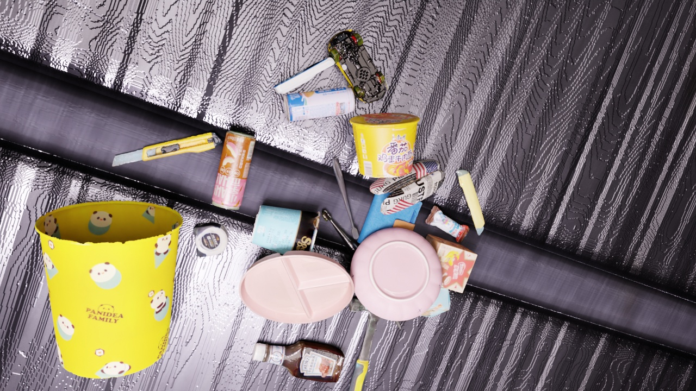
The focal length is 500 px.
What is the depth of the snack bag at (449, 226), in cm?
111.3
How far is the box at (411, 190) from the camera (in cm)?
104.4
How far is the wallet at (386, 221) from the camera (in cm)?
107.6
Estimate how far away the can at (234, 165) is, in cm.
97.1
